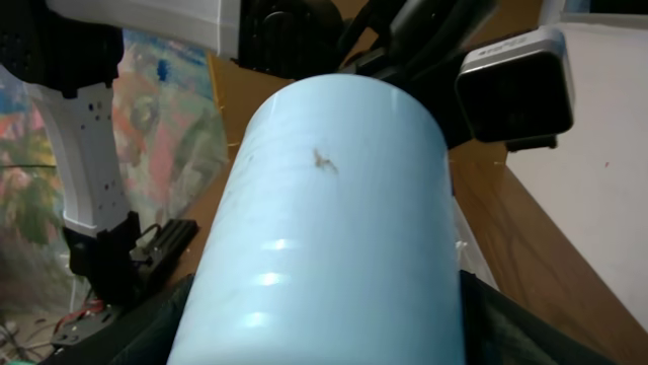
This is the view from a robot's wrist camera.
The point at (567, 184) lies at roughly 62.7 cm from the camera.
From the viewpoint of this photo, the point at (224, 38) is 22.8 cm away.
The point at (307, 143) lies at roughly 8.7 cm from the camera.
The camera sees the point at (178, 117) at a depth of 99.1 cm.
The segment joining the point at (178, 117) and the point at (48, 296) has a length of 114.1 cm.
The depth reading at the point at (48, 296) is 144.0 cm.
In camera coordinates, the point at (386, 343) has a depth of 6.0 cm.
